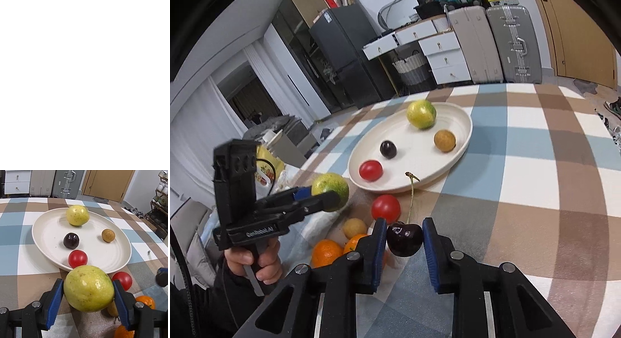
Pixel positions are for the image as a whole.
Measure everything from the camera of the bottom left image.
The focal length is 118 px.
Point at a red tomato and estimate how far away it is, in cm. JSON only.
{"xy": [78, 257], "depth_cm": 16.3}
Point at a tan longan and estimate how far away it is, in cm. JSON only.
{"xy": [108, 235], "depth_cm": 24.3}
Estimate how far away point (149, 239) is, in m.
0.353
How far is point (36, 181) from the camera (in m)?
1.141
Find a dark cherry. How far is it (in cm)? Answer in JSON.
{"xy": [71, 240], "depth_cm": 19.6}
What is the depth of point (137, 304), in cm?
7.6
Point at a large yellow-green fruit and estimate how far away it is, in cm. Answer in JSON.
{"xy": [88, 288], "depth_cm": 9.6}
